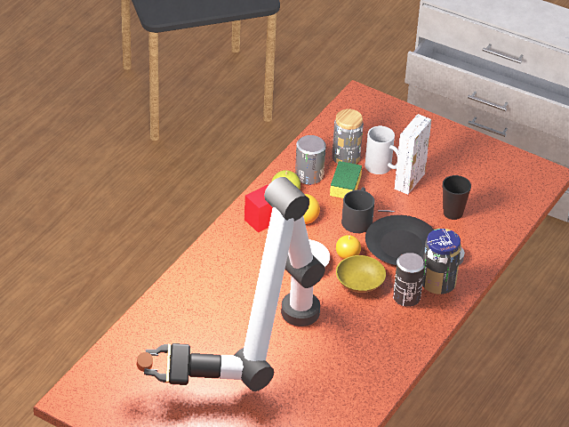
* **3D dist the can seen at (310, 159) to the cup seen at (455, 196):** 0.38 m
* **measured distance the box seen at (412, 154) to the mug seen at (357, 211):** 0.21 m
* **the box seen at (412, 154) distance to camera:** 4.52 m
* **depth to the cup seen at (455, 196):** 4.48 m
